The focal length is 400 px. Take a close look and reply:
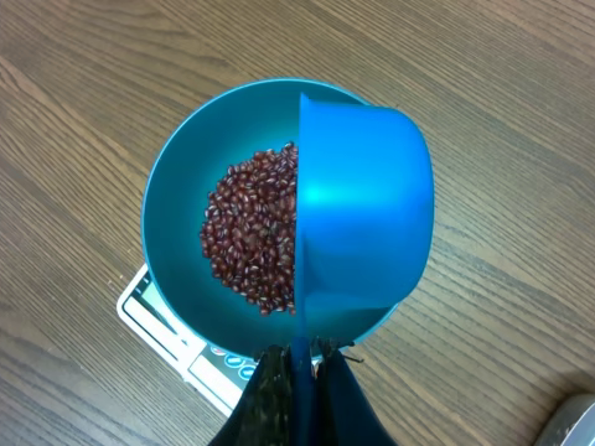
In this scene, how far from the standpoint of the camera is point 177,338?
0.317 m

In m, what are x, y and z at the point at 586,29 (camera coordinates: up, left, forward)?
(0.166, -0.248, 0.329)

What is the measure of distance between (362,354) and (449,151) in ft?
0.591

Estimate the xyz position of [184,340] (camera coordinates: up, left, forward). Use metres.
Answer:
(-0.091, 0.087, 0.316)

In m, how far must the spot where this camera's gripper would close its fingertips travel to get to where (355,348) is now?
0.235

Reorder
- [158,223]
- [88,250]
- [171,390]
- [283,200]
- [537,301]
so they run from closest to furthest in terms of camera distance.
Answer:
[158,223] < [283,200] < [537,301] < [171,390] < [88,250]

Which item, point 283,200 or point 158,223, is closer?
point 158,223

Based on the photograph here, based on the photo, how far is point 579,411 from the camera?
0.255 m

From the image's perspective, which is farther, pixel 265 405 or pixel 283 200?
pixel 283 200

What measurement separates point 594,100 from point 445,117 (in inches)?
4.86

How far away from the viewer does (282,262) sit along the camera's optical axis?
0.281m

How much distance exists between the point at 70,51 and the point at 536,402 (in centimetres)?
49.9

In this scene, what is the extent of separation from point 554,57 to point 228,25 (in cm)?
28.6

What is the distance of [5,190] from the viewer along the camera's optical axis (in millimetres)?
368

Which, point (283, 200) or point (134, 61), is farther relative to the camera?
point (134, 61)

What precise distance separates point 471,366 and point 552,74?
0.251 m

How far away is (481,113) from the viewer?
329mm

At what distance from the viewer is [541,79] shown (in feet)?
1.075

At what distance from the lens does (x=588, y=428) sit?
0.229m

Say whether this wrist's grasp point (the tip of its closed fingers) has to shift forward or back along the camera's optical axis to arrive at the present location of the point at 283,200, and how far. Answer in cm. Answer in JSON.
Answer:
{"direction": "forward", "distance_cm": 19.0}

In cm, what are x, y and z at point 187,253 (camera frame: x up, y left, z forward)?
(-2.1, 7.4, 27.7)

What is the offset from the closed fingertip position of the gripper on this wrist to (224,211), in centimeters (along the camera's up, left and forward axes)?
(4.3, 5.5, 19.4)

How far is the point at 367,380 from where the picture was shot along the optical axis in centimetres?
31.2

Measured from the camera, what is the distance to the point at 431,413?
0.996 feet

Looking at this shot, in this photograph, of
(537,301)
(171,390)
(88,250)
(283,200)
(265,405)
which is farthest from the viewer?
(88,250)

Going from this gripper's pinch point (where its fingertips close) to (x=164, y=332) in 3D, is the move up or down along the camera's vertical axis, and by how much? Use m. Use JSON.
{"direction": "down", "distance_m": 0.051}

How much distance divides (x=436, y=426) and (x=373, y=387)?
5.6cm
